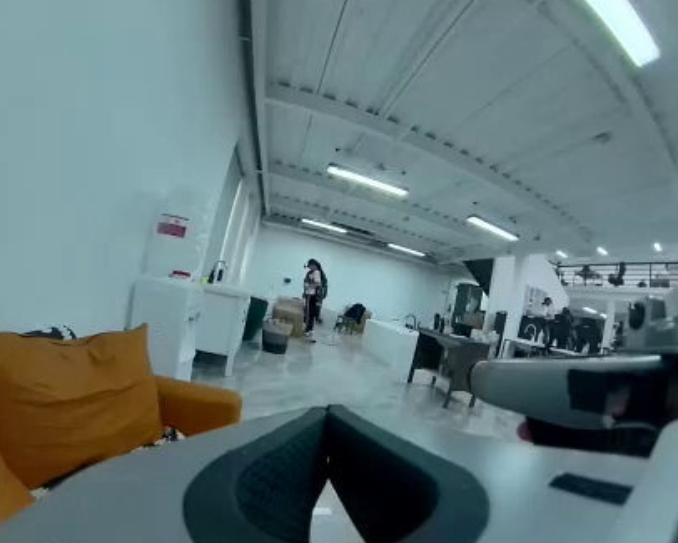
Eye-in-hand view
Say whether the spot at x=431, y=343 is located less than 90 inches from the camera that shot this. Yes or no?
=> No
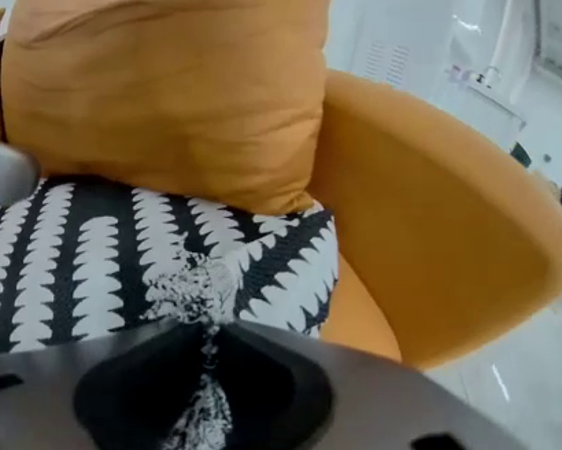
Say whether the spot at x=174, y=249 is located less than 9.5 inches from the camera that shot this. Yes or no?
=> Yes
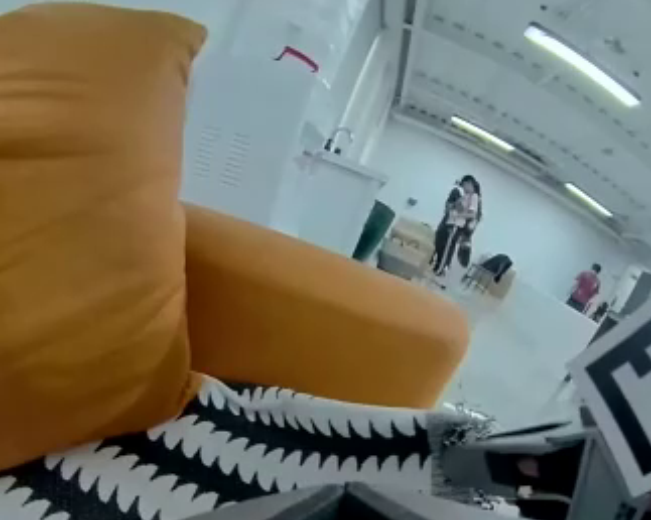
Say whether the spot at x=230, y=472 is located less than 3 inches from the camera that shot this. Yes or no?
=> No
